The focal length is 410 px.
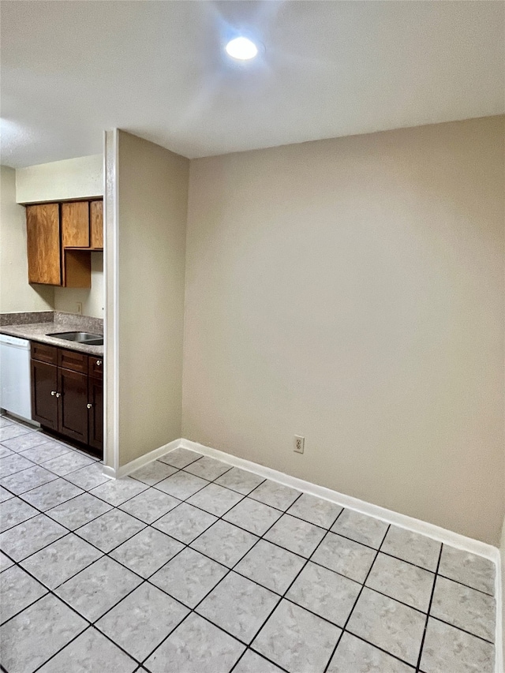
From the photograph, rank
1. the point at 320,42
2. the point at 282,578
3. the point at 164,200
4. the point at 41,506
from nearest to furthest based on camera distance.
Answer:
the point at 320,42 → the point at 282,578 → the point at 41,506 → the point at 164,200

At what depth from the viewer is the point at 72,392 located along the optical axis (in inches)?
130

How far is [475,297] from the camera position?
7.36 feet

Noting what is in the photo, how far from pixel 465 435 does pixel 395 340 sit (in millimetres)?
653

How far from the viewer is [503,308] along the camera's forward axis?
218 cm

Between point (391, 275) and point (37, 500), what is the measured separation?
8.61 feet

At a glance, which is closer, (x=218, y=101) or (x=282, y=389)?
(x=218, y=101)

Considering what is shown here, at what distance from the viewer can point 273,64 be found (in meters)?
1.73

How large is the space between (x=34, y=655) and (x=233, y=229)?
2.61 m

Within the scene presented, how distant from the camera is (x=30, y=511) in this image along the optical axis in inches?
99.4

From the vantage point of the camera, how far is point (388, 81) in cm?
184

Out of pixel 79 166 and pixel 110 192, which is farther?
pixel 79 166

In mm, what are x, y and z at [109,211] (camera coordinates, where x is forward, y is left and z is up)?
(2787, 965, 840)

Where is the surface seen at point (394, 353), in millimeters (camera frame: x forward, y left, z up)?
(2494, -859, -105)

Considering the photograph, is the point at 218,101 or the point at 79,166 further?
the point at 79,166

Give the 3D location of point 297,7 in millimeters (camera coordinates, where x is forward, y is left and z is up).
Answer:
(1362, -149, 1083)

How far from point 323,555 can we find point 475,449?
1.03 metres

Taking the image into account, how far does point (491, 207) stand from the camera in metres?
2.17

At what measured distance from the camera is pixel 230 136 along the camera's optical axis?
2.67 meters

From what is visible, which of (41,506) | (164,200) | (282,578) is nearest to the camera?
(282,578)

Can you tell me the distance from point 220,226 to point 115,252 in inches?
31.9

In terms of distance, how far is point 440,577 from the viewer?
7.03 ft

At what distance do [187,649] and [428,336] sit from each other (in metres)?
1.93
